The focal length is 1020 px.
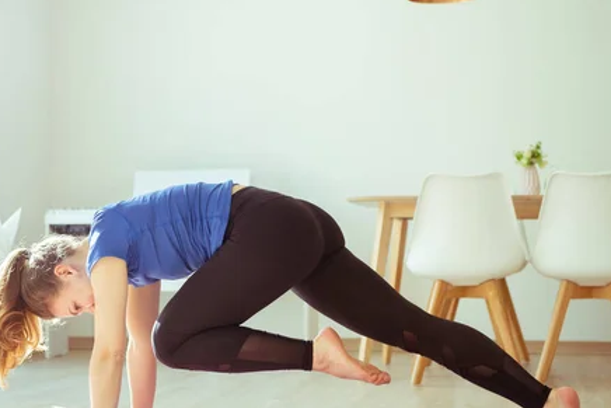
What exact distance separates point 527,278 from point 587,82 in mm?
1106

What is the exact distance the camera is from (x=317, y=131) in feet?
18.9

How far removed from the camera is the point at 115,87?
5999 mm

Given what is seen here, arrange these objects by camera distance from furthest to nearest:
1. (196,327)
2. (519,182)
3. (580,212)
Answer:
(519,182), (580,212), (196,327)

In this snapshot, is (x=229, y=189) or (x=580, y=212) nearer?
(x=229, y=189)

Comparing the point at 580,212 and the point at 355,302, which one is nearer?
the point at 355,302

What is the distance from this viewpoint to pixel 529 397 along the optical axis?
2411mm

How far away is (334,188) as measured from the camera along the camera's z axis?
573 centimetres

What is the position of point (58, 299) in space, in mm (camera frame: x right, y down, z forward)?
(-583, 225, 2394)

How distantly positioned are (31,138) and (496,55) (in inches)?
105

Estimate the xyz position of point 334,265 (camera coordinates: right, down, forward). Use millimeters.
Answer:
(70, 150, 2484)

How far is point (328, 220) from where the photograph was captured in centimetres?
251

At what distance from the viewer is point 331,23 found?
19.0 feet

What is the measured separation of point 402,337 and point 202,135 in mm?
3633

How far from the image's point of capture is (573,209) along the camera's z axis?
4.17 meters

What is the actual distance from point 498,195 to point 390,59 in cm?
169

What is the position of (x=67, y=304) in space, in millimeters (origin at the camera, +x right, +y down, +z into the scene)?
(-562, 239, 2404)

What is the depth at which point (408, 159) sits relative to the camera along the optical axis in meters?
5.66

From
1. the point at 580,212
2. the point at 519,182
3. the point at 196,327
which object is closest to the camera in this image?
the point at 196,327

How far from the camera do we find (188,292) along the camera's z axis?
7.63 ft

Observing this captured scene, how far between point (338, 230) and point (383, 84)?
10.8ft

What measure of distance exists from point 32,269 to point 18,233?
10.9ft

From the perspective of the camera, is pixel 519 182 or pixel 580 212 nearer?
pixel 580 212
